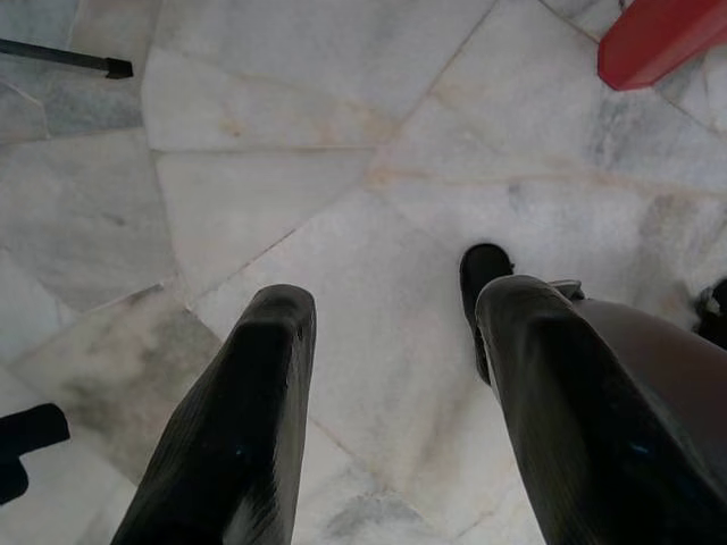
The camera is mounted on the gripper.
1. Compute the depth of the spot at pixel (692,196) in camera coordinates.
58.5 cm
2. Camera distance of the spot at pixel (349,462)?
68.6 cm
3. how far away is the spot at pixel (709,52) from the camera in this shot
56.4 cm
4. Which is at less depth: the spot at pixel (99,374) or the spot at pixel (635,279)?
the spot at pixel (635,279)
